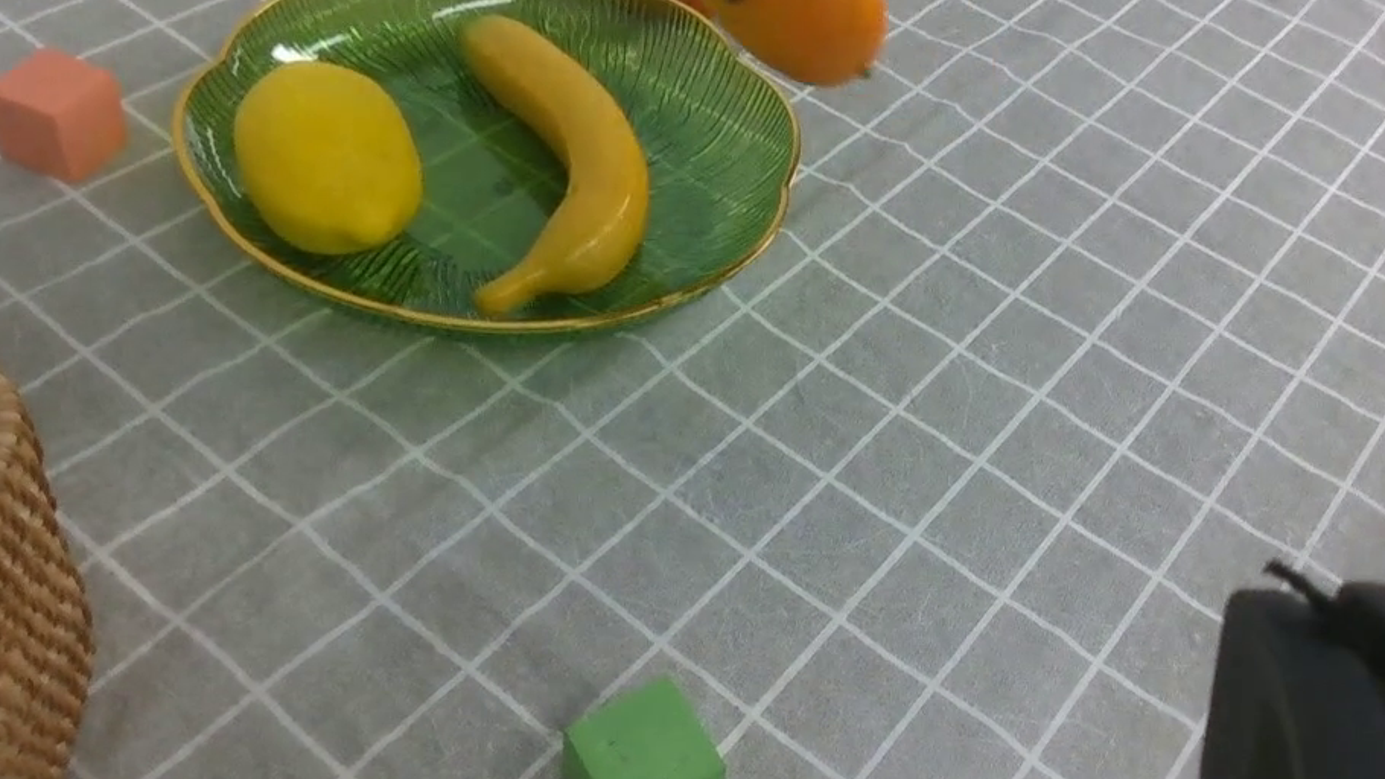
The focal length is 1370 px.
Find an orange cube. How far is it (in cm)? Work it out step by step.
Location: (54, 102)
Edges: (33, 170), (78, 58)
Span in pixels = √((78 − 33)² + (170 − 58)²) = 121 px
True span ≈ 4.7 cm
Depth = focal length × true span ÷ span in pixels = 1370 × 4.7 ÷ 121 = 53.2 cm
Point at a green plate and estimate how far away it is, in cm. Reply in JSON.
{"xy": [372, 23], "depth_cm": 61.3}
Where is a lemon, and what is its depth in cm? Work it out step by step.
Location: (331, 163)
Edges: (295, 62), (358, 251)
Span in pixels = √((358 − 295)² + (251 − 62)²) = 199 px
True span ≈ 7.7 cm
Depth = focal length × true span ÷ span in pixels = 1370 × 7.7 ÷ 199 = 53.0 cm
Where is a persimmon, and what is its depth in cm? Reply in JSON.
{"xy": [804, 19], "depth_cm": 48.5}
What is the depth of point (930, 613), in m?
0.47
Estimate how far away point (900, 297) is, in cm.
57.4
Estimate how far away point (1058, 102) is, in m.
0.69
